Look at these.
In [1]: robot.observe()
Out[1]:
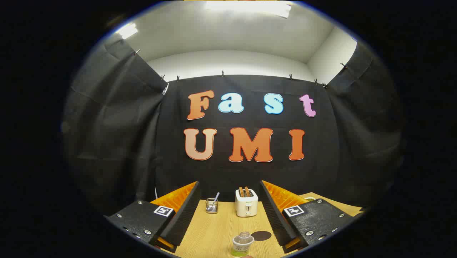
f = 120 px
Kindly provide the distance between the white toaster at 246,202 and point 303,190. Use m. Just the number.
0.622
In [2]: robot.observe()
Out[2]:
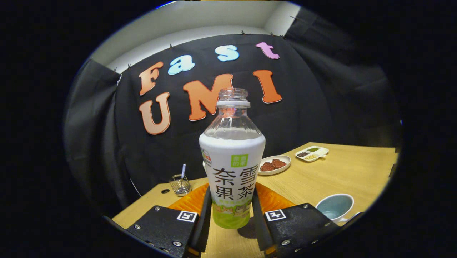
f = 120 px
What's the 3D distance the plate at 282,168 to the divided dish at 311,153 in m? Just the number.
0.200
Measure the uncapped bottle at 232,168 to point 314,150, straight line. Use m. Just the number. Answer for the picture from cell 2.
0.596
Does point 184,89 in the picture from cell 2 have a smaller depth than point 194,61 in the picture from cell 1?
Yes.
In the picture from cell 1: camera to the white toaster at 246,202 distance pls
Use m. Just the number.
0.499
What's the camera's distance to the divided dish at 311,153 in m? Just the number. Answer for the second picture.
0.468
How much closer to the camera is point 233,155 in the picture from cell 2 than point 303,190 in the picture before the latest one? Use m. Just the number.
0.669
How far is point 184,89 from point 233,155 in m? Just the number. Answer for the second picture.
0.701
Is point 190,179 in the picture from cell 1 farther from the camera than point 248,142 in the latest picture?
Yes.
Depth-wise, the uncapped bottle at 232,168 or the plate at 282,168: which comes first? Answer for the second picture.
uncapped bottle
